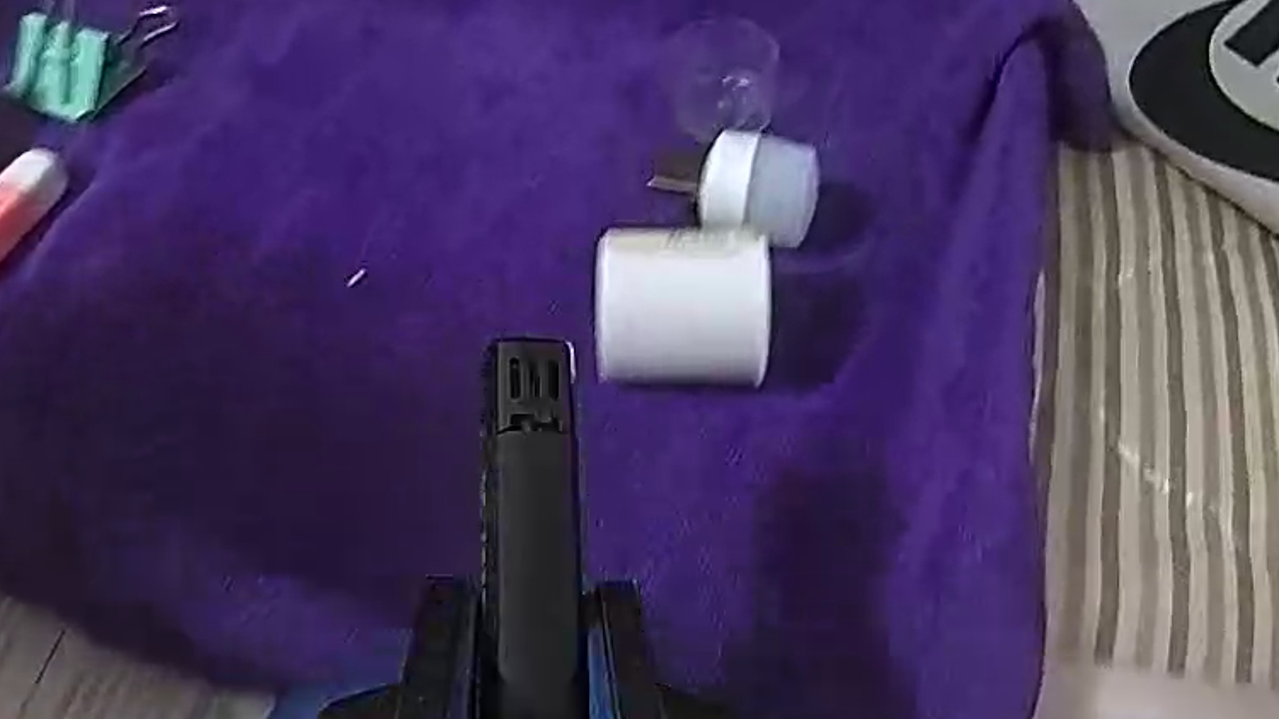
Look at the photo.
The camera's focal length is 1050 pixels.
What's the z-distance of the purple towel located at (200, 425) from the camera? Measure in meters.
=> ~0.212 m
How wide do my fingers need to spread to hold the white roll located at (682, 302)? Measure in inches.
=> ~1.3 in
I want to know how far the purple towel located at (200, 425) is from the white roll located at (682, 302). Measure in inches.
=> ~4.0 in
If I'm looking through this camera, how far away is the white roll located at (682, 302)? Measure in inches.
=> ~7.5 in
